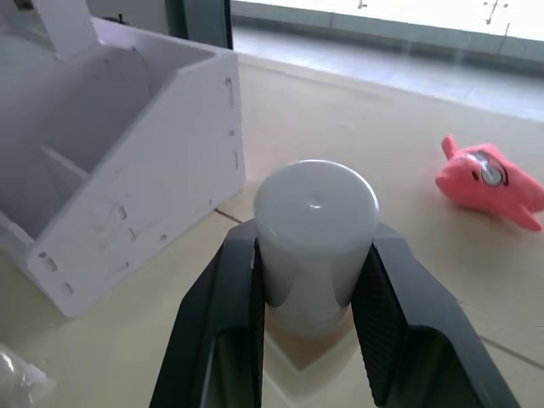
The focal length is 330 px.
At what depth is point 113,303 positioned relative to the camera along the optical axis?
0.822 feet

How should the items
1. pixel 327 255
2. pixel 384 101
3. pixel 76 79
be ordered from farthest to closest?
pixel 384 101 > pixel 76 79 > pixel 327 255

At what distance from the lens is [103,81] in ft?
0.99

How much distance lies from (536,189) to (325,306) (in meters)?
0.31

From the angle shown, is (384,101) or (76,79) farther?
(384,101)

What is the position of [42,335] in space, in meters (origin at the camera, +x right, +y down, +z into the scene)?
(-0.160, 0.093, 0.230)

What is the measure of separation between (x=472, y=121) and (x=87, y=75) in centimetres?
47.1

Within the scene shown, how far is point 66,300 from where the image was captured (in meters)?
0.23

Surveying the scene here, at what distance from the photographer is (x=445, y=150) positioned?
343 mm

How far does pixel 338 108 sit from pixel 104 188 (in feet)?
1.22

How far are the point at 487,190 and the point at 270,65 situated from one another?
0.46 meters

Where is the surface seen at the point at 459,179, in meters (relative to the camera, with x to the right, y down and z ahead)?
(0.171, -0.020, 0.302)

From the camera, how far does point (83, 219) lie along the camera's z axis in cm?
21.3

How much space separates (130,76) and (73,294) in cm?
20.6

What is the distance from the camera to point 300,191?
7.6 centimetres

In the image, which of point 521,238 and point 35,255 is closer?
point 35,255

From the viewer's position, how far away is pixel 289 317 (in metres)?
0.09

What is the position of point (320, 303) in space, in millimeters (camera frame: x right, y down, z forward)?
(12, 24, 79)

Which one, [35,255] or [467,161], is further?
[467,161]

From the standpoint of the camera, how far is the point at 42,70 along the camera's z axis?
26.4cm

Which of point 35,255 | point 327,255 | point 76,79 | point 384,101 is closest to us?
point 327,255

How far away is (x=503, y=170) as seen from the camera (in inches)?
11.69
